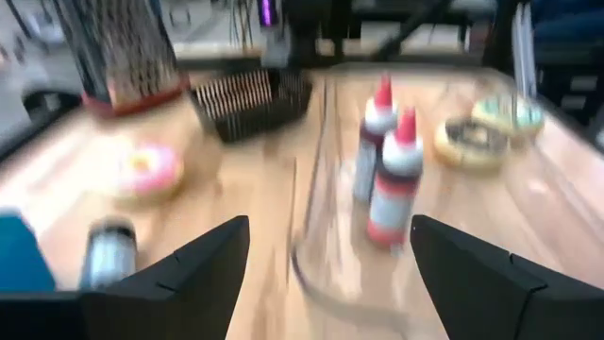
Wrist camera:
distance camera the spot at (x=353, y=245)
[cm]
around 27.0 centimeters
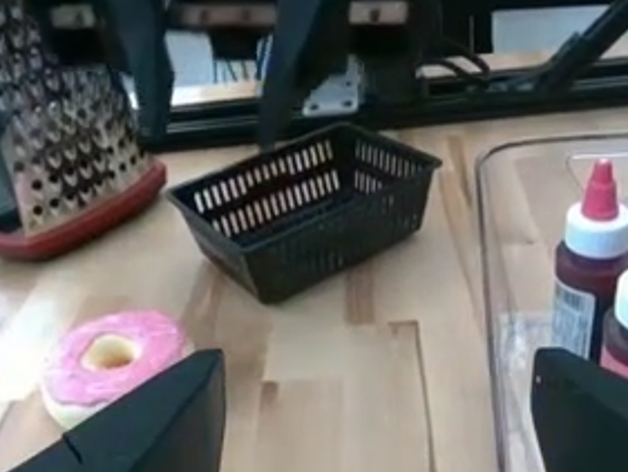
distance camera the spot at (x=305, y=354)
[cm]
around 41.1 centimeters
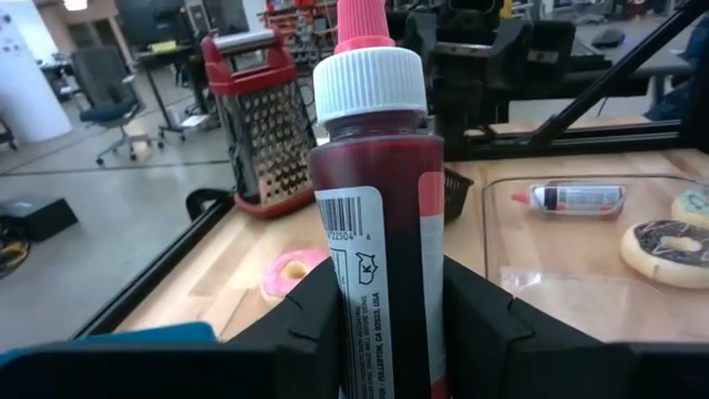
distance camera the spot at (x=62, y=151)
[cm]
around 449.1 centimeters
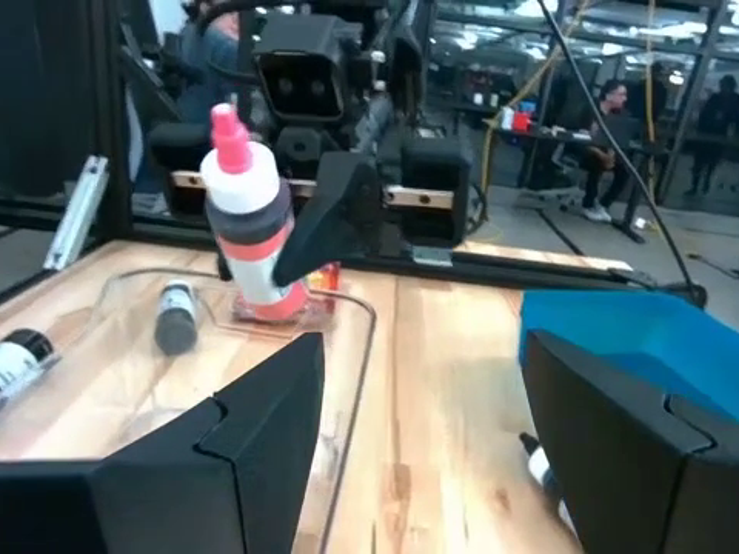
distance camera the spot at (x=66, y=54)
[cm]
around 62.9 centimeters
